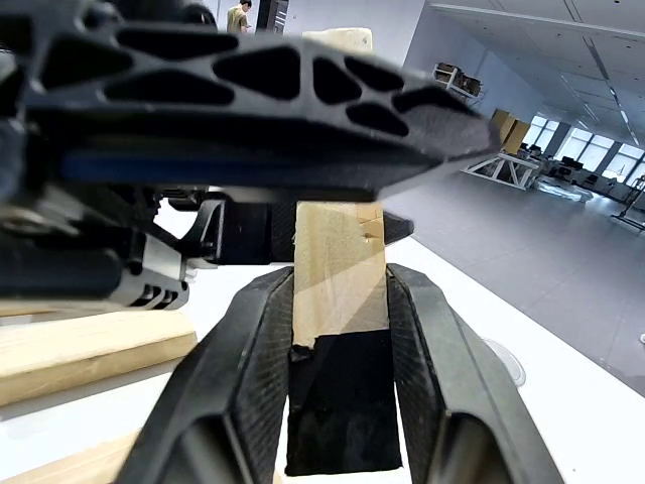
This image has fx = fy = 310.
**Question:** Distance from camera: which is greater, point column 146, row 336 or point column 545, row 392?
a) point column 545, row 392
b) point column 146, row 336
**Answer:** a

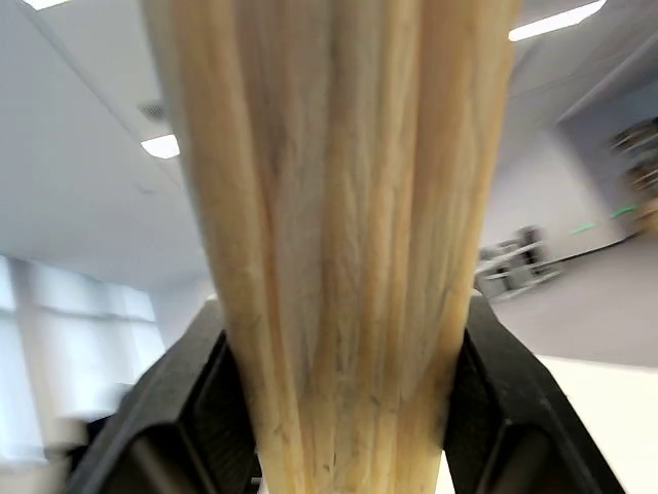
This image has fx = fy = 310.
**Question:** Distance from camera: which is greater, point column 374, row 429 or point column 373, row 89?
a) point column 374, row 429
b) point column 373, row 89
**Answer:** a

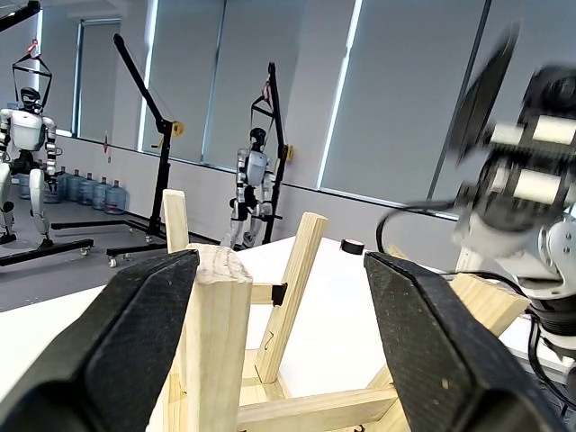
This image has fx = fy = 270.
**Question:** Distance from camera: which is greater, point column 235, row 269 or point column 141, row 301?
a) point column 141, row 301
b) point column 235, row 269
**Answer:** b

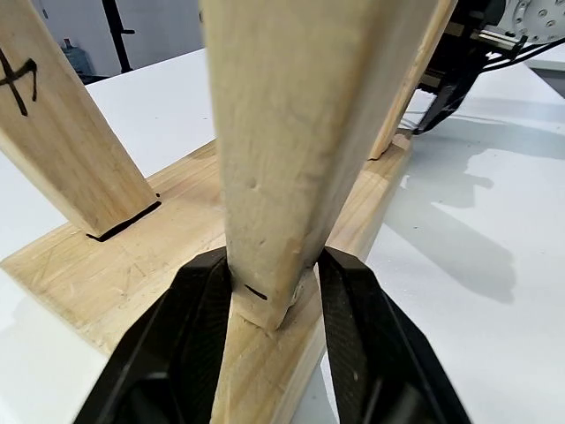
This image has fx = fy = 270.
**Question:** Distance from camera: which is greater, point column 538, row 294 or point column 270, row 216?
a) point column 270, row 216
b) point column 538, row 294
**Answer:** b

